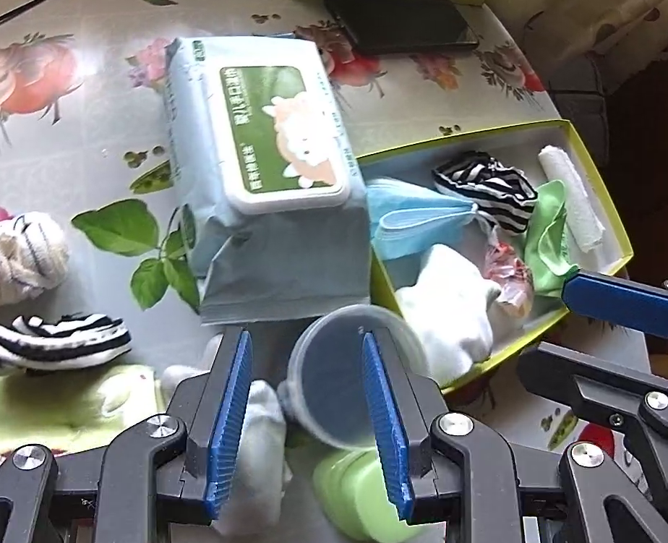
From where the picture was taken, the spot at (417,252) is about 29 cm away.
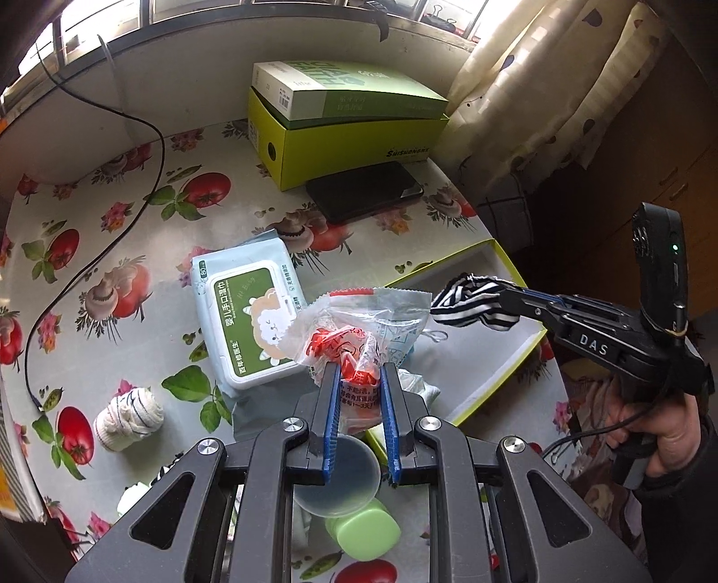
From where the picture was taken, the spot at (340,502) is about 17 cm away.
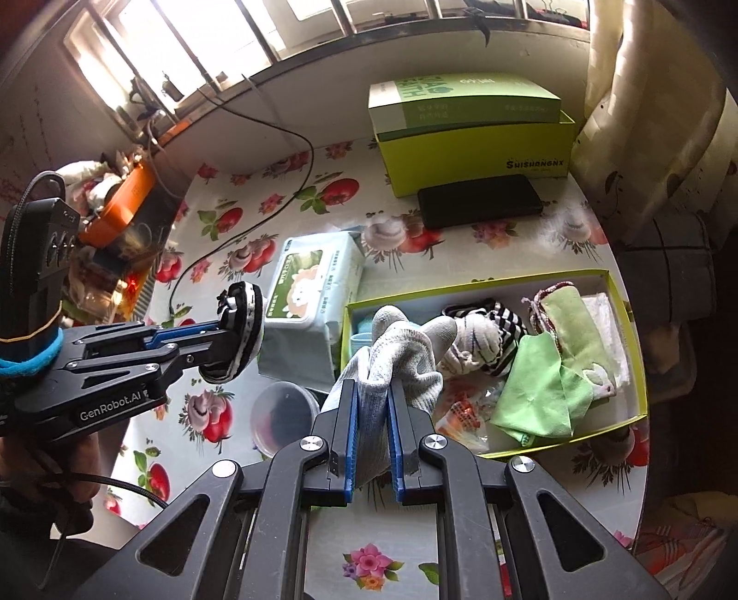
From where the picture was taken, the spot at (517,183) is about 32 cm away.
